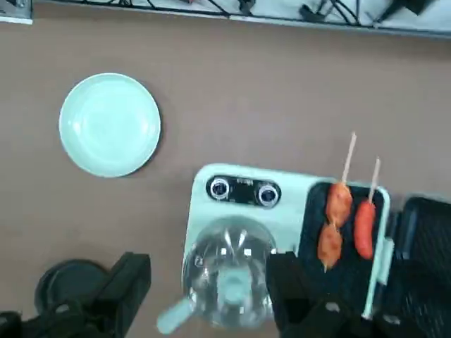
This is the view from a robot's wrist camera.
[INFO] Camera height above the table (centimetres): 53.8
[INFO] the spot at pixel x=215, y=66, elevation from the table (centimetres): 0.0
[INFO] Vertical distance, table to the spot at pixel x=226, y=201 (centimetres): 6.2
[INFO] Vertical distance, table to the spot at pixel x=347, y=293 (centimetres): 6.2
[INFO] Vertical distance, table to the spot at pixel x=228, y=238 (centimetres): 15.3
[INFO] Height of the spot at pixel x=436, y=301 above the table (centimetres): 16.7
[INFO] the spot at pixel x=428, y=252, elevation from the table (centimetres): 14.6
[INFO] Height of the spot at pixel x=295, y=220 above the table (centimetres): 6.0
